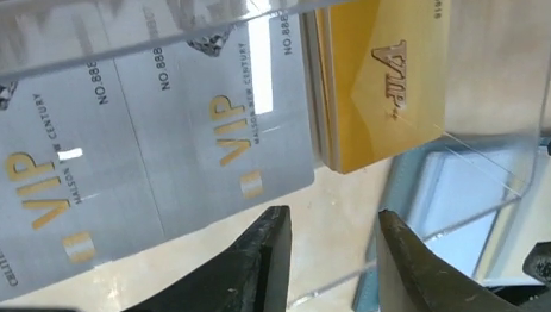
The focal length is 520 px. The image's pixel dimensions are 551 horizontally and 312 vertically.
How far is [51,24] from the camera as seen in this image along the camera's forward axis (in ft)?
0.50

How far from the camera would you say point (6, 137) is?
6.07 inches

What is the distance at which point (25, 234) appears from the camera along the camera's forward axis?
0.551 ft

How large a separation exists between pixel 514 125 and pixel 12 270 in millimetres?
239

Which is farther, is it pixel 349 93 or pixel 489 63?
pixel 489 63

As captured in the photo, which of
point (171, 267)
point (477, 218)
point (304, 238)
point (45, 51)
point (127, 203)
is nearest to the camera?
point (45, 51)

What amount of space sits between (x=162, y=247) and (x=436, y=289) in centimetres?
14.2

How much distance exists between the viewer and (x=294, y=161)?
20.0 cm

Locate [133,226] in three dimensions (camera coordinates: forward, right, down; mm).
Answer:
(184, -48, 24)

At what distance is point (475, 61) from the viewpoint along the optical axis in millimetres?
234

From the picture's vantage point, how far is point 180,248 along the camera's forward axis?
211 millimetres

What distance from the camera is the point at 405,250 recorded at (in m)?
0.10

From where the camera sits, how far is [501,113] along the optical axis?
10.14 inches

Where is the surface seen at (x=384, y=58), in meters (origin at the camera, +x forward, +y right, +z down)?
(0.190, 0.041, -0.036)

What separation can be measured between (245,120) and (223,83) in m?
0.02

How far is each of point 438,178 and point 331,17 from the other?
0.352 ft

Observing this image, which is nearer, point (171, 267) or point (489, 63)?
point (171, 267)

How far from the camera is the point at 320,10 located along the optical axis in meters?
0.18

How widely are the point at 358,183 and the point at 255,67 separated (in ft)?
0.29

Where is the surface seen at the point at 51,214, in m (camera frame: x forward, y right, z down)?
(0.169, -0.070, 0.018)

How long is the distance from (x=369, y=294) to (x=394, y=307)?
18.2 cm

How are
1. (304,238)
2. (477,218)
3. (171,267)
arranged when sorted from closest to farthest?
1. (171,267)
2. (304,238)
3. (477,218)
